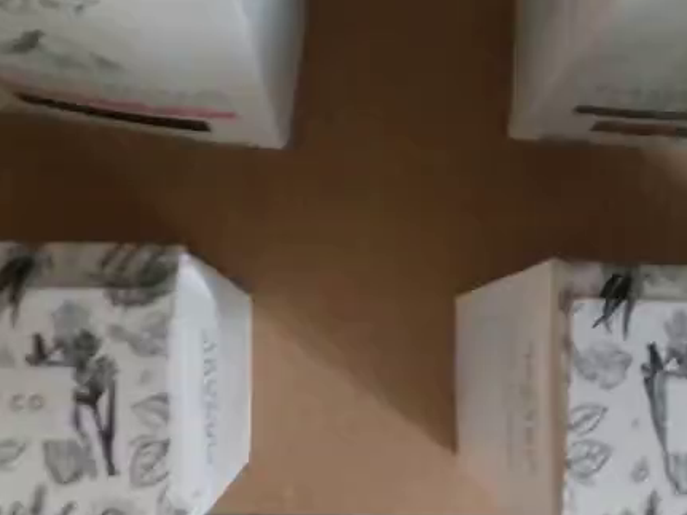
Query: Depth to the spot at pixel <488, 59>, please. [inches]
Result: about 15.5 in
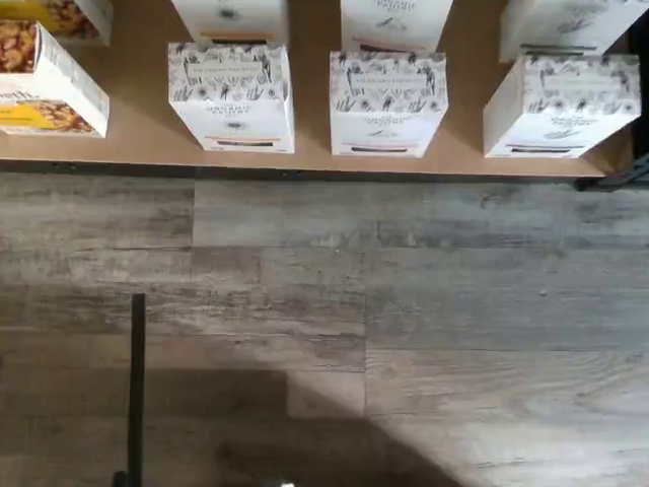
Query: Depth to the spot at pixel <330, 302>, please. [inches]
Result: about 33.7 in
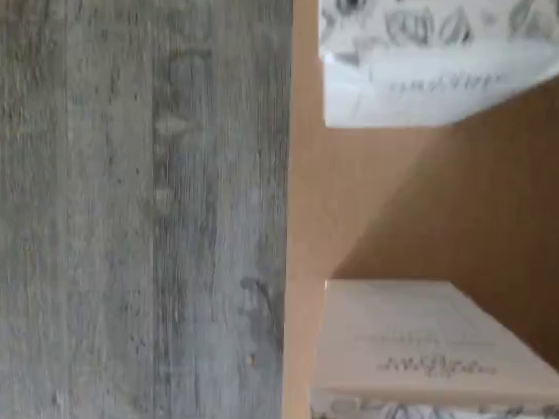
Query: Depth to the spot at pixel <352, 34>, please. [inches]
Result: about 5.3 in
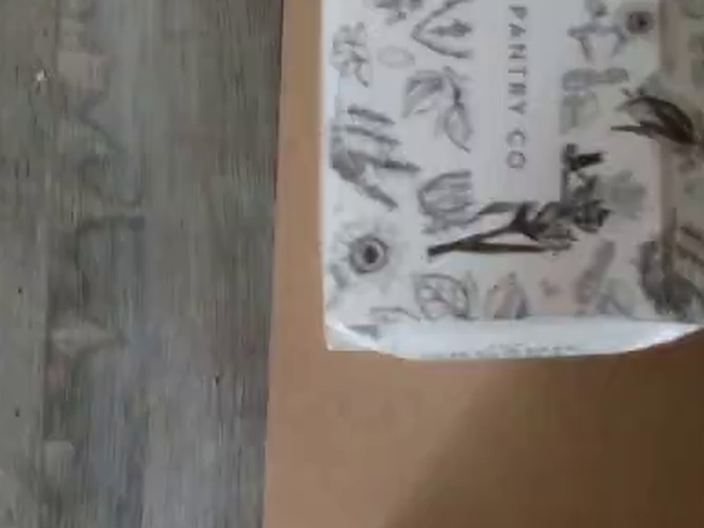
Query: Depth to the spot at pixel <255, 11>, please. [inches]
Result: about 17.7 in
